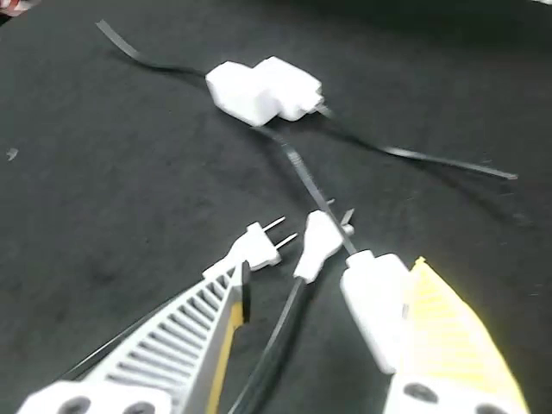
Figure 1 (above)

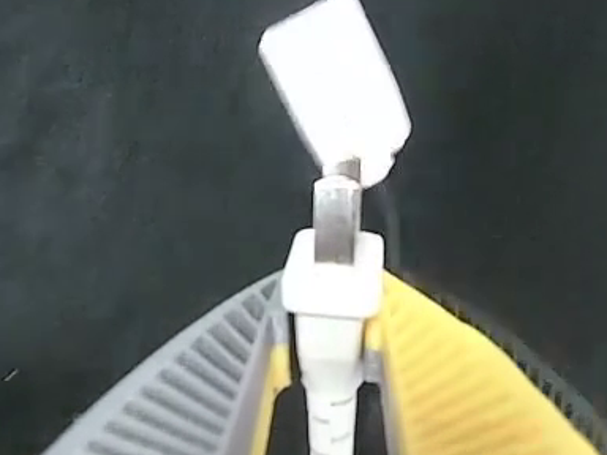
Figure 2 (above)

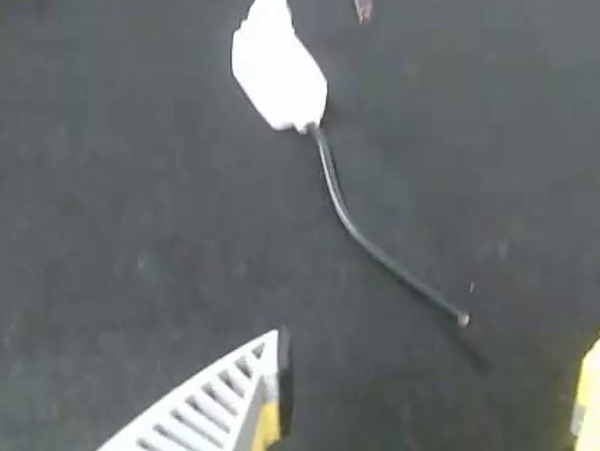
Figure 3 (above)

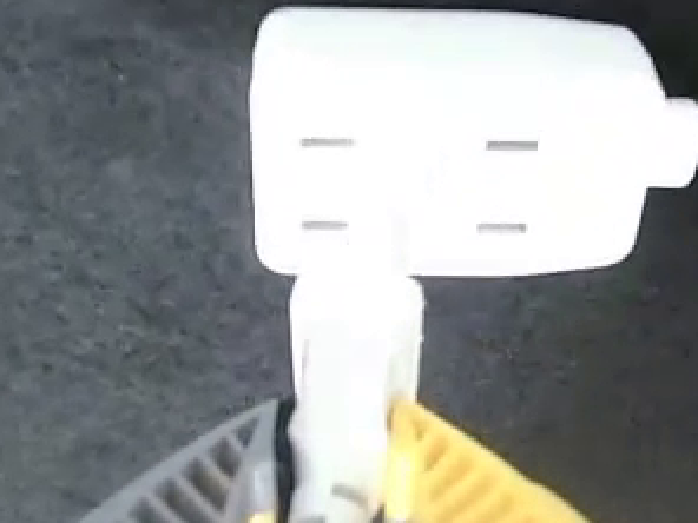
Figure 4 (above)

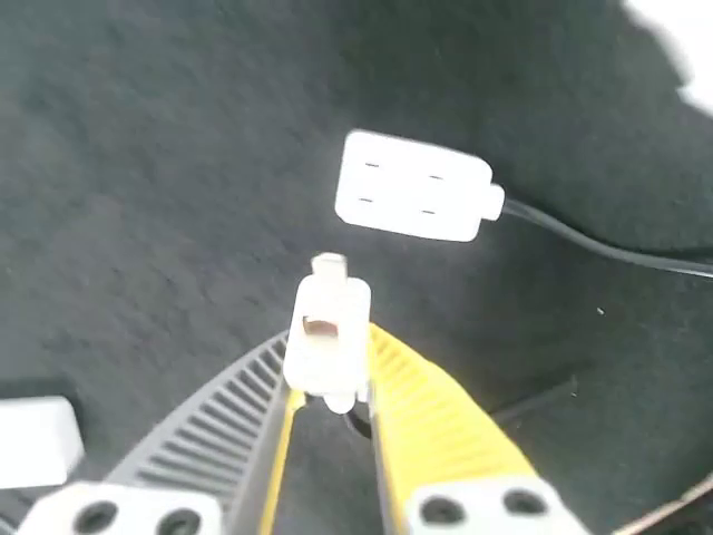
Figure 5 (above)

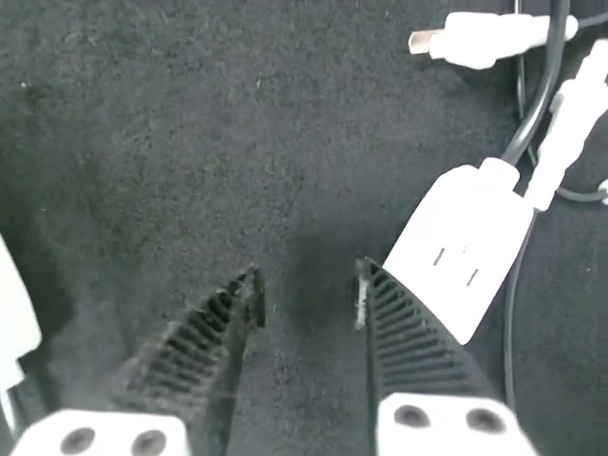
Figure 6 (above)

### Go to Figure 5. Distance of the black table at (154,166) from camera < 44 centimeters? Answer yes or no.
Yes.

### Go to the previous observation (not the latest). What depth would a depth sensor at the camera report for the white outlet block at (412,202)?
17.2 centimeters.

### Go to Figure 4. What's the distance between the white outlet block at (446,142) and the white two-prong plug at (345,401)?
3.3 centimeters.

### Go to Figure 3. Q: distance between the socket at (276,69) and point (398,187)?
7.9 centimeters.

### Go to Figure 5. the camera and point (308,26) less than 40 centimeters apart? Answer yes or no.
Yes.

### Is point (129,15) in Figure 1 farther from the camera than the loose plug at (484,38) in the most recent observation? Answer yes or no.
Yes.

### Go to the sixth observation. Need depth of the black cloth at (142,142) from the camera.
14.4 centimeters.

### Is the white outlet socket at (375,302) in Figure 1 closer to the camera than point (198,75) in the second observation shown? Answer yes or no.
Yes.

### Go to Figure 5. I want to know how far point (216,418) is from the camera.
9.1 centimeters.

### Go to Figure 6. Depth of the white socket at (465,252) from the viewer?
13.0 centimeters.

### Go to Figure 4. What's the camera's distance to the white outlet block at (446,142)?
12.7 centimeters.

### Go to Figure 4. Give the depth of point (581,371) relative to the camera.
17.1 centimeters.

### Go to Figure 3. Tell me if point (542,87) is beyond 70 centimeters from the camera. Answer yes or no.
No.

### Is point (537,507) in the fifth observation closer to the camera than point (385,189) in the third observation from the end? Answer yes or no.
Yes.

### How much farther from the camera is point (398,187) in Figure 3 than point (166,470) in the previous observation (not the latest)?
22.1 centimeters.

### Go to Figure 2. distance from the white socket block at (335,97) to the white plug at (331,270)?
11.6 centimeters.

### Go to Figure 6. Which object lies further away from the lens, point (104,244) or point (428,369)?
Point (104,244).

